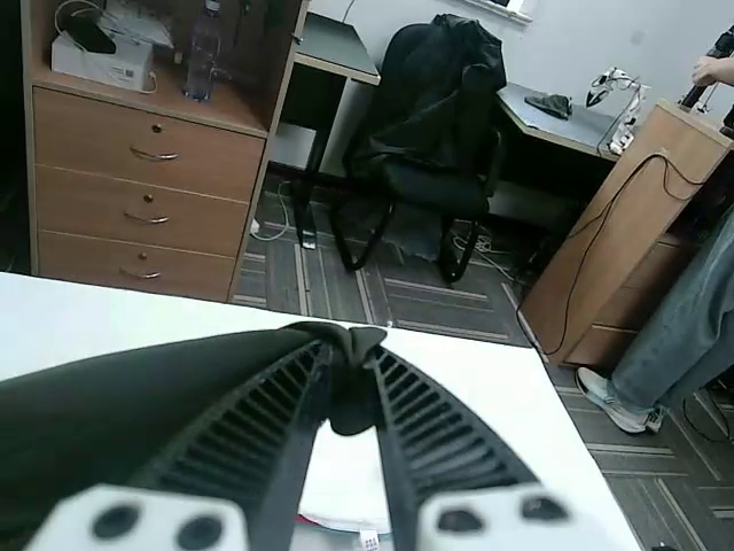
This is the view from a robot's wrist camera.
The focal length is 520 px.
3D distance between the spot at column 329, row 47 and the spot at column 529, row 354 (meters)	1.23
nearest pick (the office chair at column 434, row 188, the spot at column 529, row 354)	spot at column 529, row 354
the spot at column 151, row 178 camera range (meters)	1.32
